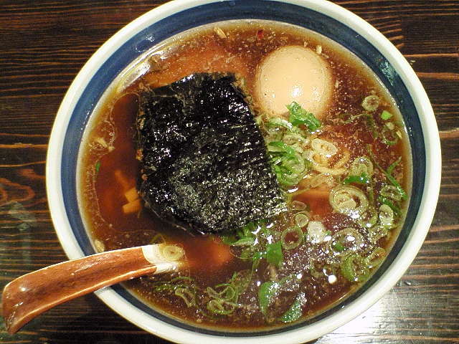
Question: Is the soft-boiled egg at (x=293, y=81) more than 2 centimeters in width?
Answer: yes

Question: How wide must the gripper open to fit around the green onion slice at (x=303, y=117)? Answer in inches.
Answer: around 0.4 inches

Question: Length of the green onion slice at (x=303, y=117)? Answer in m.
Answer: around 0.021 meters

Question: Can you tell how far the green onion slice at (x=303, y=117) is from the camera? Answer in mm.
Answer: around 338 millimeters

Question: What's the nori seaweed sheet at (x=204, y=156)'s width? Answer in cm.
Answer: around 6.9 centimeters

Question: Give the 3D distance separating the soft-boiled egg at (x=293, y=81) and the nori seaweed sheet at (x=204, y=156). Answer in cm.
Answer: around 7.3 centimeters

